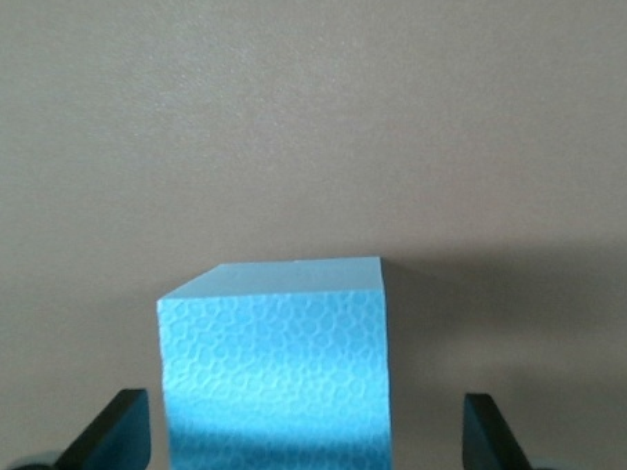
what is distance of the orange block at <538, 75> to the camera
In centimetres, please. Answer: I can't answer that: there isn't an orange block in the photo.
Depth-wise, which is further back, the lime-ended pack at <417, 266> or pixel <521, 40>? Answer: The camera can't see the lime-ended pack from here.
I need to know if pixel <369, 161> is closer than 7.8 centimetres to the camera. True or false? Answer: false
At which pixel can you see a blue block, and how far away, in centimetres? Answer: <276, 390>, 13.5 centimetres
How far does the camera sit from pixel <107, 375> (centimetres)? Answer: 20.7 centimetres
